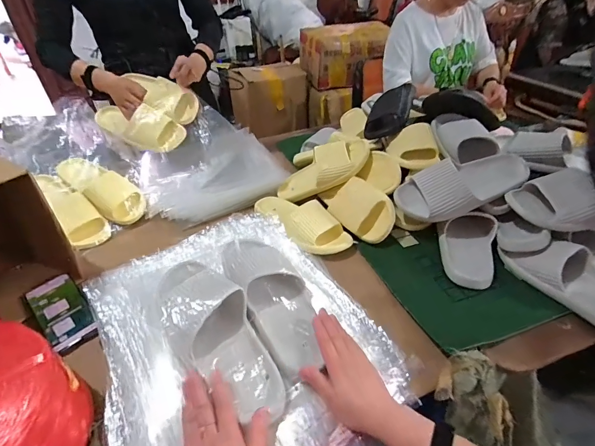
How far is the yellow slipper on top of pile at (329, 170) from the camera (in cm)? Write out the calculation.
Edges: (277, 191), (370, 151)
Actual size parallel to the image plane ≈ 25.2 cm
Size in pixels = √((370 - 277)² + (191 - 151)²) = 101 px
Focal length ≈ 330 px
Distance = focal length × actual size / size in pixels = 330 × 25.2 / 101 = 82.3 cm
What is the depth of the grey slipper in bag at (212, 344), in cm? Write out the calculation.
Edges: (180, 263), (250, 421)
Actual size parallel to the image plane ≈ 25.7 cm
Size in pixels = √((250 - 180)² + (421 - 263)²) = 173 px
Distance = focal length × actual size / size in pixels = 330 × 25.7 / 173 = 49.0 cm
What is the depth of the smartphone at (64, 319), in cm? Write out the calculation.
Edges: (44, 282), (79, 344)
Actual size parallel to the image plane ≈ 12.6 cm
Size in pixels = √((79 - 44)² + (344 - 282)²) = 71 px
Distance = focal length × actual size / size in pixels = 330 × 12.6 / 71 = 58.6 cm
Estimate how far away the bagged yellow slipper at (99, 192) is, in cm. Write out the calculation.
Edges: (70, 158), (138, 219)
Actual size parallel to the image plane ≈ 22.4 cm
Size in pixels = √((138 - 70)² + (219 - 158)²) = 91 px
Distance = focal length × actual size / size in pixels = 330 × 22.4 / 91 = 81.2 cm
